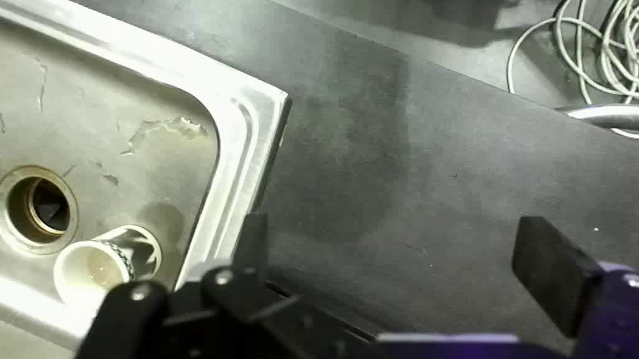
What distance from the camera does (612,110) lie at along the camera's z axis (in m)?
0.417

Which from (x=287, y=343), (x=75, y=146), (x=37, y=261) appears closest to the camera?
(x=287, y=343)

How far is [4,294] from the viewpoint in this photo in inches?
18.03

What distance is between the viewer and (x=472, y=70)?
120.2 cm

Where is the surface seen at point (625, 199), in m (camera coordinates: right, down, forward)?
(0.235, 0.016, 0.354)

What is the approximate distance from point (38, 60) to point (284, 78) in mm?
231

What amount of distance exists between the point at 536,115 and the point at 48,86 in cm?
42.1

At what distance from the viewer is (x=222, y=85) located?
376 mm

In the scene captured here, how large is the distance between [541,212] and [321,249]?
18.1 centimetres

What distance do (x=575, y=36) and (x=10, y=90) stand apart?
1204mm

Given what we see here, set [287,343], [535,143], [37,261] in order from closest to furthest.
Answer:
[287,343] < [535,143] < [37,261]

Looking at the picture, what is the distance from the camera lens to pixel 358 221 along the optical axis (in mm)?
387

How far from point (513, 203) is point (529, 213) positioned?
1.5 centimetres

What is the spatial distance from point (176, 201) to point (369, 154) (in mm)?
183

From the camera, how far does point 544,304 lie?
0.143 meters

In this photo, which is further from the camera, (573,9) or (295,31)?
(573,9)

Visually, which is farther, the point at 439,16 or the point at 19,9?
the point at 439,16

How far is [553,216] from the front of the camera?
364mm

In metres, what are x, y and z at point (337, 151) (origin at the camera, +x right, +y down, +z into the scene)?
(0.015, -0.023, 0.379)

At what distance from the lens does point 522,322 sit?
38.3 centimetres

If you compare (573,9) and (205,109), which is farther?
(573,9)

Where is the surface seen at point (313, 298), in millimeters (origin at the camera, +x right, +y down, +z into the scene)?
(-5, 106, 405)

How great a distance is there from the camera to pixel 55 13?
15.20 inches
